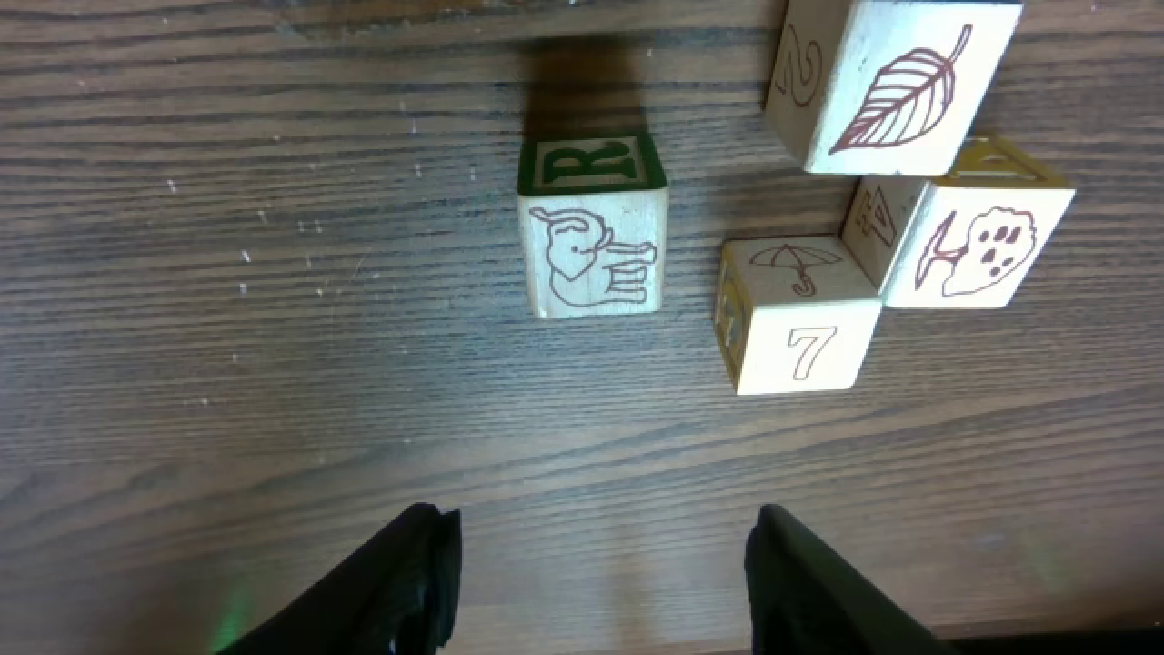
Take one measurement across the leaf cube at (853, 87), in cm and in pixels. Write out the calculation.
Actual size ≈ 3.8 cm
Endpoints: (772, 87), (986, 87)
Size in the image = 986 − 772 = 214 px
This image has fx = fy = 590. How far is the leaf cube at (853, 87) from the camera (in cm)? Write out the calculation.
Distance = focal length × actual size ÷ size in the image = 590 × 3.8 ÷ 214 = 10.5 cm
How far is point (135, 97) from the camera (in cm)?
12.6
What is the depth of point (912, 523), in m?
0.248
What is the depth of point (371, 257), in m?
0.155
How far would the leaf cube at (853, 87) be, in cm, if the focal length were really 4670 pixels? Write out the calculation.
Distance = focal length × actual size ÷ size in the image = 4670 × 3.8 ÷ 214 = 82.9 cm
